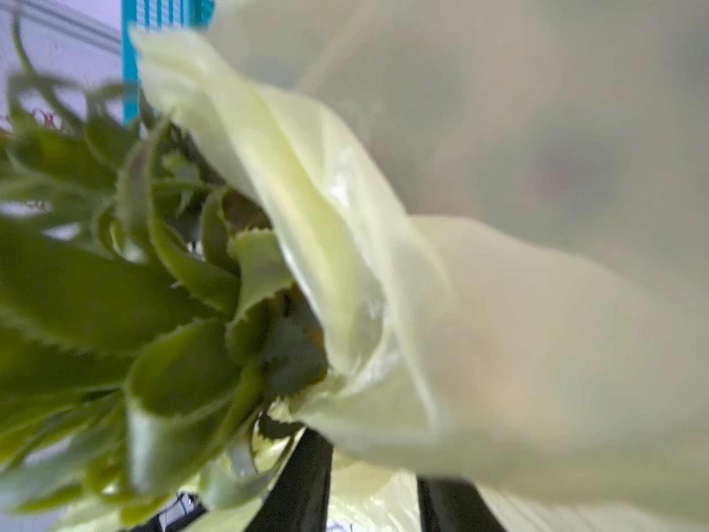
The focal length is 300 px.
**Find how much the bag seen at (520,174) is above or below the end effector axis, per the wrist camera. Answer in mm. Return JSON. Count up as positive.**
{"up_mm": 52}

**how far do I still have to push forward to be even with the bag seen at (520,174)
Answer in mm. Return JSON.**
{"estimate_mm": 113}

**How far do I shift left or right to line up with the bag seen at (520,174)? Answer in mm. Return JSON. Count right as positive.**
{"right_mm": 84}

